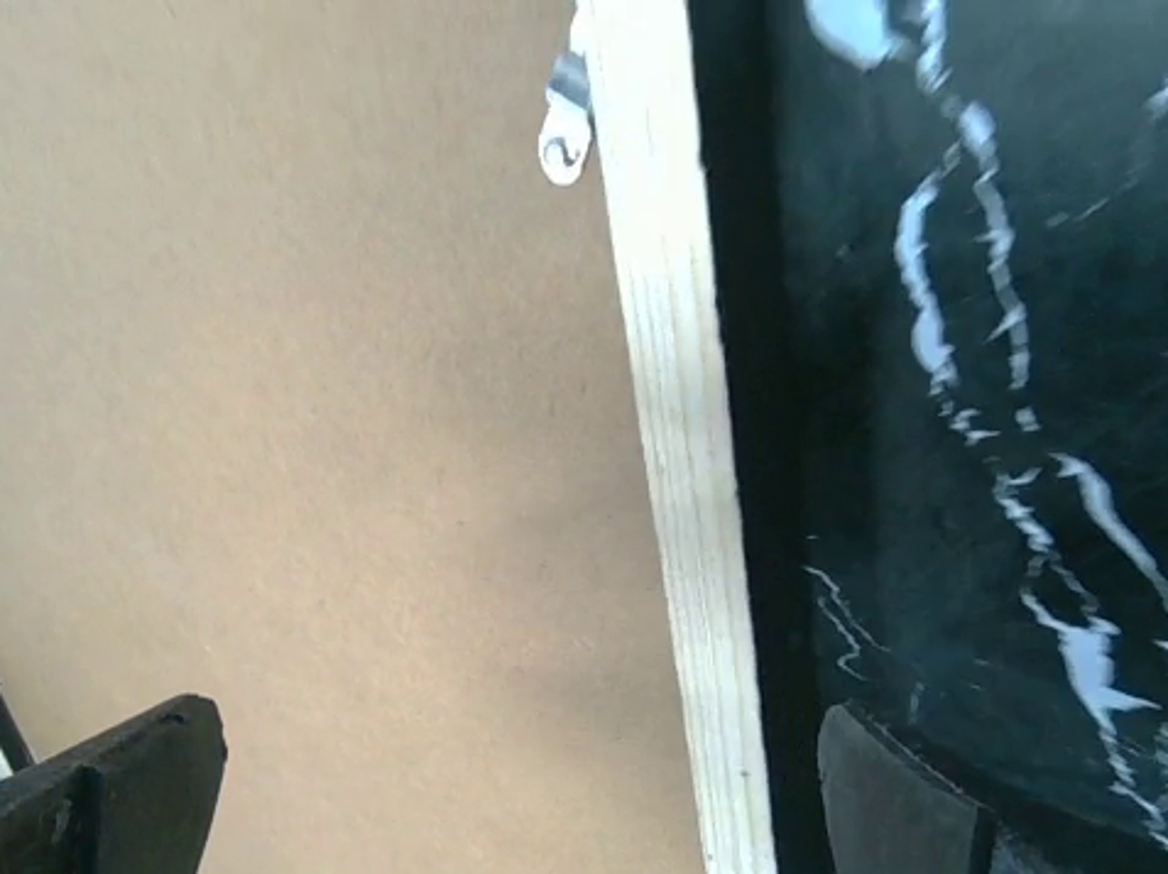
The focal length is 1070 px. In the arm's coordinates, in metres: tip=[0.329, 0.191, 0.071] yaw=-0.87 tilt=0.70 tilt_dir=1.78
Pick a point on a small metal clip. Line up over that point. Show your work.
Small metal clip: at (571, 116)
Where the gripper would land: (664, 598)
Offset right in the picture ≈ -0.021 m
Offset up in the picture ≈ 0.073 m
Picture right, in the arm's axes = (cos(yaw), sin(yaw)) = (cos(-0.87), sin(-0.87)) = (0.645, -0.764)
Picture up, in the arm's axes = (-sin(yaw), cos(yaw)) = (0.764, 0.645)
Move = offset right × picture right + offset up × picture up = -0.021 × (0.645, -0.764) + 0.073 × (0.764, 0.645) = (0.042, 0.063) m
Target = tip + move = (0.329, 0.191) + (0.042, 0.063) = (0.371, 0.254) m
Length of the move = √(0.042² + 0.063²) = 0.076 m
Lined up before moving (within 0.02 m)? 0.076 ≥ 0.02, so no
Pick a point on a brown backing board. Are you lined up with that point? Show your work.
Brown backing board: at (226, 295)
Where the gripper would land: (664, 598)
Offset right in the picture ≈ -0.105 m
Offset up in the picture ≈ 0.034 m
Picture right, in the arm's axes = (cos(yaw), sin(yaw)) = (cos(-0.87), sin(-0.87)) = (0.645, -0.764)
Picture up, in the arm's axes = (-sin(yaw), cos(yaw)) = (0.764, 0.645)
Move = offset right × picture right + offset up × picture up = -0.105 × (0.645, -0.764) + 0.034 × (0.764, 0.645) = (-0.042, 0.102) m
Target = tip + move = (0.329, 0.191) + (-0.042, 0.102) = (0.287, 0.293) m
Length of the move = √((-0.042)² + 0.102²) = 0.110 m
Lined up (within 0.02 m)? 0.110 ≥ 0.02, so no
